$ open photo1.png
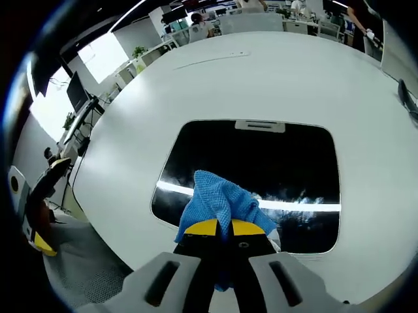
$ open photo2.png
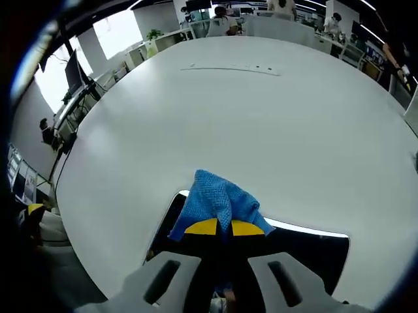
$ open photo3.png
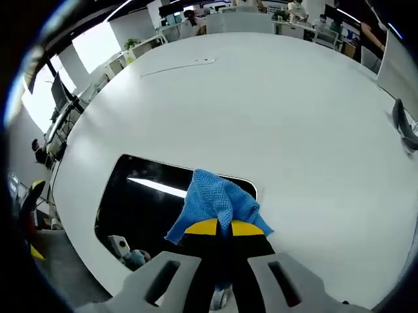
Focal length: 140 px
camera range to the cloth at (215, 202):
0.109m
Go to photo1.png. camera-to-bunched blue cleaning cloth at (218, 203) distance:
0.108m
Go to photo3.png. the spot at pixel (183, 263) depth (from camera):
0.052m
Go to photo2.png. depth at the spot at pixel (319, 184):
0.136m
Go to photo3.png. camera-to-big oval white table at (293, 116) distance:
0.185m
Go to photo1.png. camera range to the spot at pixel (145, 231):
0.153m
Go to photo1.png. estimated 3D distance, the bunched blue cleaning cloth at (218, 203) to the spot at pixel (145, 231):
0.126m
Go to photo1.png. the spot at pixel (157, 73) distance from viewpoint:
0.513m
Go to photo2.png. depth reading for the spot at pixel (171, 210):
0.147m
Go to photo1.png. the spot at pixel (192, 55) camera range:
0.515m
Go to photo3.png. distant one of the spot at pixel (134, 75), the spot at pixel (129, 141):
the spot at pixel (134, 75)
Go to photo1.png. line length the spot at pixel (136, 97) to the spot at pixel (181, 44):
1.837m
